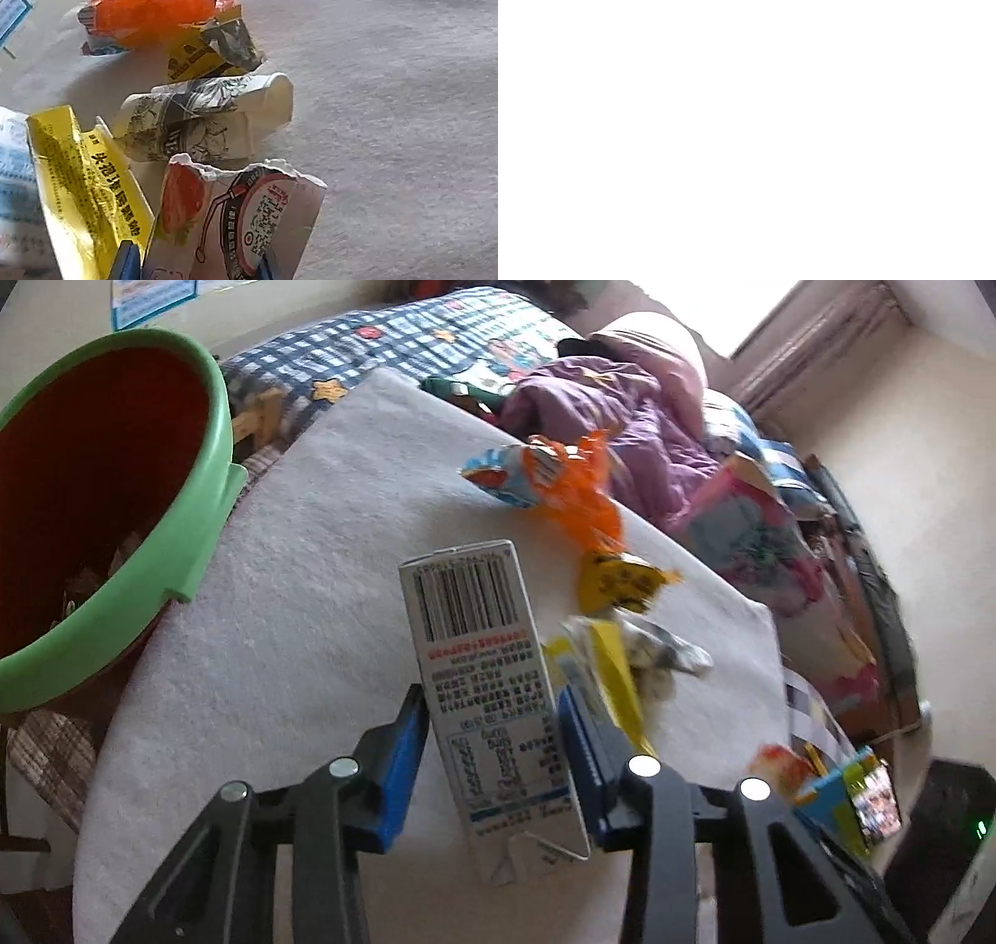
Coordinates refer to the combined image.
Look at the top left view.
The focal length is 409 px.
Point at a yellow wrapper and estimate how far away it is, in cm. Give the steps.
Pixel: (90, 197)
Opposite edges: (42, 205), (133, 175)
Span in the image = √((133 - 42)² + (205 - 175)²) = 96 px
Physical span ≈ 4.7 cm
Distance = focal length · physical span / span in the image = 409 · 4.7 / 96 = 20.0 cm
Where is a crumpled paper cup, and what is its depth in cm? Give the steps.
Pixel: (206, 118)
Opposite edges: (116, 139), (292, 113)
Span in the image = √((292 - 116)² + (139 - 113)²) = 178 px
Physical span ≈ 9.7 cm
Distance = focal length · physical span / span in the image = 409 · 9.7 / 178 = 22.3 cm
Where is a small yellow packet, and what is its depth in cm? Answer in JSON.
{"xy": [206, 52], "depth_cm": 24.9}
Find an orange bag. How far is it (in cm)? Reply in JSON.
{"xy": [160, 5], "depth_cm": 28.4}
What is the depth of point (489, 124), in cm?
17.0
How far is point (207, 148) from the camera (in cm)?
21.2
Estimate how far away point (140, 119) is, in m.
0.218
